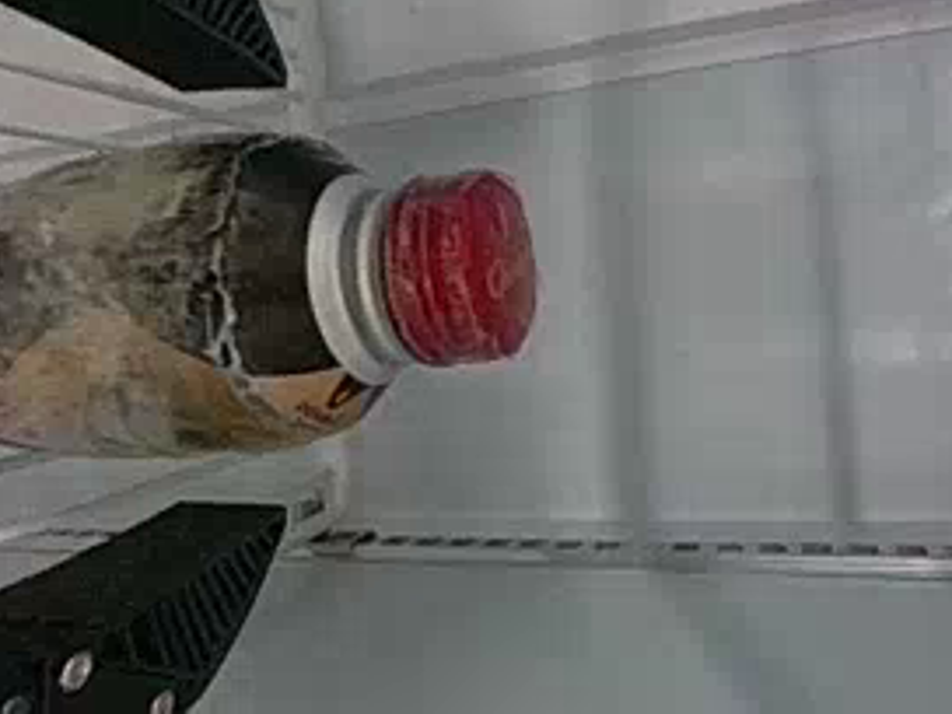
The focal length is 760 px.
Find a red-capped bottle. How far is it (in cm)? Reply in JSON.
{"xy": [138, 295], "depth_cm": 14.0}
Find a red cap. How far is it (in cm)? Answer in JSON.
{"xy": [456, 271], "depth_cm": 13.4}
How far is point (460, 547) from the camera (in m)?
0.281
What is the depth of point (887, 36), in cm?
27.3
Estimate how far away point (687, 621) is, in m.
0.212
